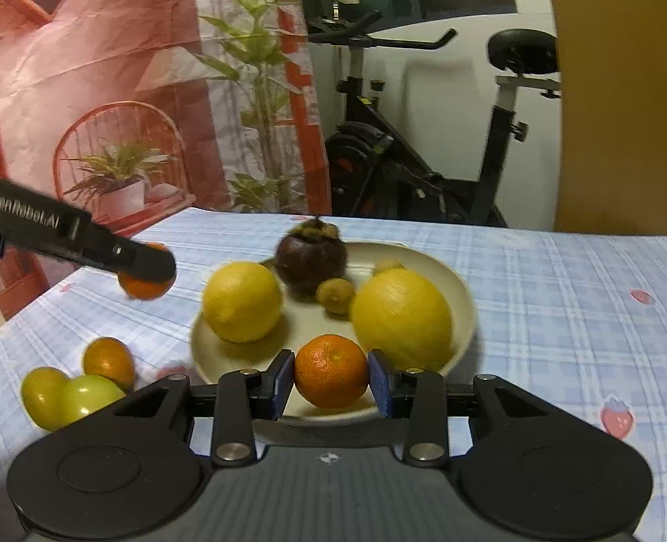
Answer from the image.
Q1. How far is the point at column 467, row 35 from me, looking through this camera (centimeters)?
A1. About 86.9 centimeters from the camera.

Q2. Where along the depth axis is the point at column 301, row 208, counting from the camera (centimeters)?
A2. Approximately 116.8 centimeters.

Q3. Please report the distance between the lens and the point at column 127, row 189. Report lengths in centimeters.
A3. Looks like 77.7 centimeters.

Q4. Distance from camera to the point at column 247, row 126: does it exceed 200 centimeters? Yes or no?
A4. No.

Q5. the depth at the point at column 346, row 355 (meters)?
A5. Roughly 0.128 meters from the viewpoint.

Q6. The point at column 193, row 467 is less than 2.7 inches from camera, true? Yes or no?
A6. Yes.

